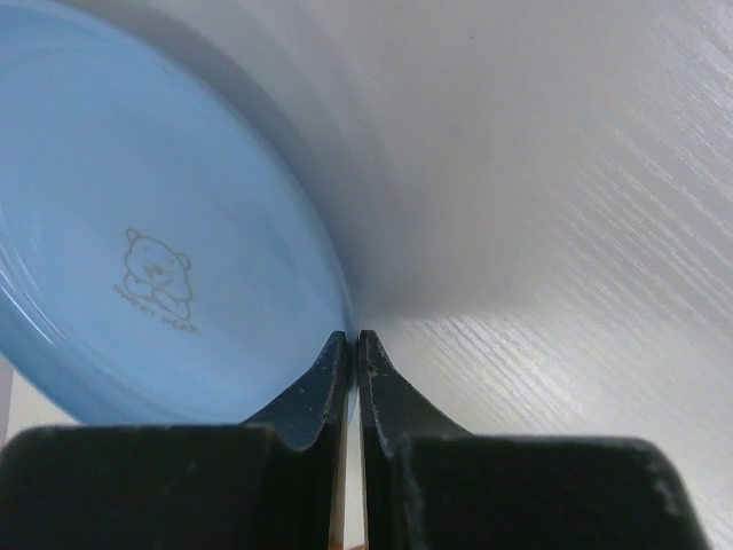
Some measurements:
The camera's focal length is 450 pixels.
Pixel (24, 166) sits 16.7 cm from the camera.
From the camera's viewpoint, the farther of pixel (355, 469) and pixel (219, 150) is pixel (219, 150).
Along the camera's viewing axis, pixel (635, 114) is 9.9 cm out.
The depth at pixel (415, 217) is 13.0 cm.
Pixel (573, 533) sits 3.0 cm from the camera.
Pixel (121, 375) appears at a camera distance of 21.2 cm.
The vector from pixel (573, 533) to pixel (24, 166) has a length of 20.6 cm.
